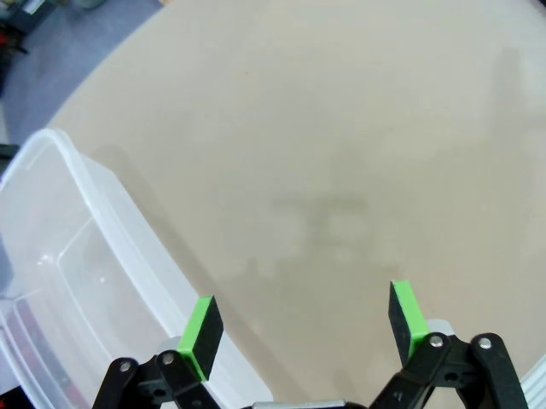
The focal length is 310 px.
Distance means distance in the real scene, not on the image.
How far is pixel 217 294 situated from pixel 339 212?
0.13 metres

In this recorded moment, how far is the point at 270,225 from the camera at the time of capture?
0.27 m

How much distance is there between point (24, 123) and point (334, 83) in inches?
76.57

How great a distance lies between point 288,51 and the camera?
11.11 inches

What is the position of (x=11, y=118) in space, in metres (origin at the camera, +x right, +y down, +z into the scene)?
(-1.674, -0.579, 1.409)

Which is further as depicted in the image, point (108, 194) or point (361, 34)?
point (361, 34)

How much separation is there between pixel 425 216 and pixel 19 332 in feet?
1.41

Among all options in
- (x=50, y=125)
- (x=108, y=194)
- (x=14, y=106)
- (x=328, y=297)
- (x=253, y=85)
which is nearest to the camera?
(x=108, y=194)

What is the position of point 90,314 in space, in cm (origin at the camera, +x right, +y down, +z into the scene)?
(-20.7, 12.0, 29.6)

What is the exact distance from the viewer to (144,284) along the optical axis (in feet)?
0.59

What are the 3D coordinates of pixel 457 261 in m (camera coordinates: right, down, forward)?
(0.168, 0.047, 0.244)

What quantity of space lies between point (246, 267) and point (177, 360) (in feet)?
0.57

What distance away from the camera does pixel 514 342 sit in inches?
8.89

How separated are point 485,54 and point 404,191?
0.622 feet

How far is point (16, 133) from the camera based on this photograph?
4.542 feet

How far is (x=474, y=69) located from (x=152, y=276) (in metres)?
0.35

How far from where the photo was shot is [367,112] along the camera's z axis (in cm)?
26.6

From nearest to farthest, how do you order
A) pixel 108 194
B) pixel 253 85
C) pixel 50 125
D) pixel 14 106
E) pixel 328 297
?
pixel 108 194 → pixel 328 297 → pixel 253 85 → pixel 50 125 → pixel 14 106

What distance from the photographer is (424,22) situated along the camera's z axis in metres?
0.26

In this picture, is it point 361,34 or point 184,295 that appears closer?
point 184,295

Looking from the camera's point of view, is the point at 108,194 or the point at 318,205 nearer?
the point at 108,194

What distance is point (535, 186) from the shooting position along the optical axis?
233mm

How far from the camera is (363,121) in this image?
10.47 inches
